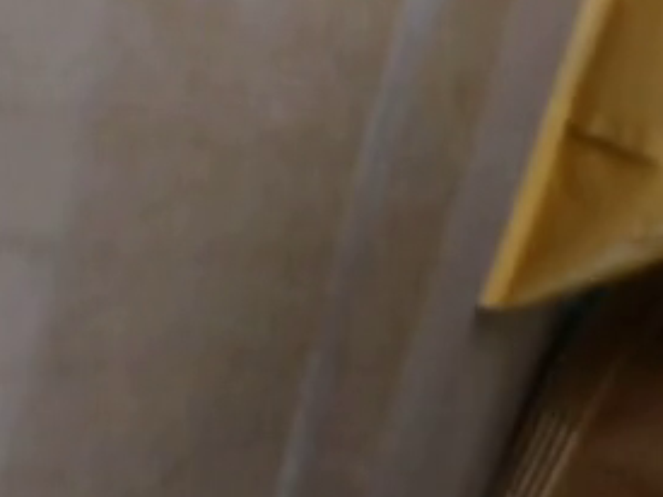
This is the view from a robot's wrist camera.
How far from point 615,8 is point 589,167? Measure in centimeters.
1.3 cm
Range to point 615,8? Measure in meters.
0.121 m
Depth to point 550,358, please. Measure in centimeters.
15.5 cm
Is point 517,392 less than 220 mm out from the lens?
yes
